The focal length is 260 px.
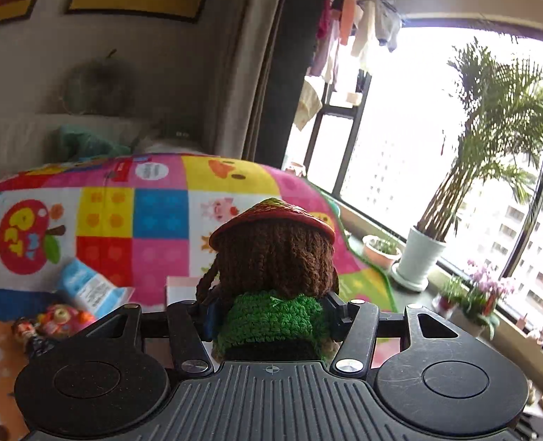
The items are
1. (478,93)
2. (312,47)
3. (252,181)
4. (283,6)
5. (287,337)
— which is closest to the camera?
(287,337)

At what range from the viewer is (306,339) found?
0.091 meters

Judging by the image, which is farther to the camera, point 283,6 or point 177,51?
point 177,51

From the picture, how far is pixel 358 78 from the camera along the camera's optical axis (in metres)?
2.426

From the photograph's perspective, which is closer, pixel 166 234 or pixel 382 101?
pixel 166 234

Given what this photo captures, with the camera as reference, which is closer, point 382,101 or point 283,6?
point 283,6

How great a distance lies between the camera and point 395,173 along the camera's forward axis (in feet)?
7.473

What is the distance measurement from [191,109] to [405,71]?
2.104 meters

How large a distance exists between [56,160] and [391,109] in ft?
8.708

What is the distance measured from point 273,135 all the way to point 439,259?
163.9 centimetres

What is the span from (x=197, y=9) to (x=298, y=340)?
139.1 centimetres

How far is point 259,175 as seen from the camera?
589 mm

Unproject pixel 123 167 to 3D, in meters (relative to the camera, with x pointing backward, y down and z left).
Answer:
(-0.472, -0.111, 0.304)

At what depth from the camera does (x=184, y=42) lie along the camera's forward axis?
0.983 meters

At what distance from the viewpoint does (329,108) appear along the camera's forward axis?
9.725 feet

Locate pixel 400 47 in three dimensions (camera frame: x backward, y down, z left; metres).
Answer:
(-1.950, -1.730, -1.273)

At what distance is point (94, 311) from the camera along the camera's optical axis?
26.3cm

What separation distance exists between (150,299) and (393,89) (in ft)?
8.895

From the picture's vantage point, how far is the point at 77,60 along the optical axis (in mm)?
767

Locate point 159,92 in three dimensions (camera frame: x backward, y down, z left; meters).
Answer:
(-1.033, -0.596, 0.515)

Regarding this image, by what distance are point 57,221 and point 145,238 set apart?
0.540 ft

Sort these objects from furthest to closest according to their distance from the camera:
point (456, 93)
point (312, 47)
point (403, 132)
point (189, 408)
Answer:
point (403, 132)
point (456, 93)
point (312, 47)
point (189, 408)

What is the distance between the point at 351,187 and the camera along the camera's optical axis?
276.9 cm
